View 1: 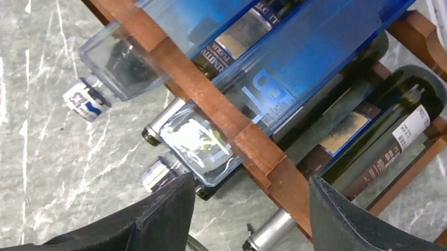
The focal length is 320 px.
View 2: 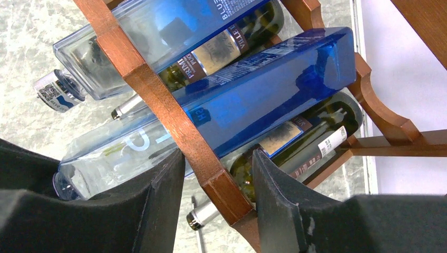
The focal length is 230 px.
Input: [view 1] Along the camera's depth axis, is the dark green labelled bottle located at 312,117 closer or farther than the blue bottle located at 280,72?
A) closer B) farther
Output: B
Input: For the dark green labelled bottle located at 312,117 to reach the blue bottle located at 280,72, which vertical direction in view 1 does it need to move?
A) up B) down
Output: A
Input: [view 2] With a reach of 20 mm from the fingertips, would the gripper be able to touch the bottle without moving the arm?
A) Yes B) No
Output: B
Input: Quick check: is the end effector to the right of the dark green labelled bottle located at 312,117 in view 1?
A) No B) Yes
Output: A
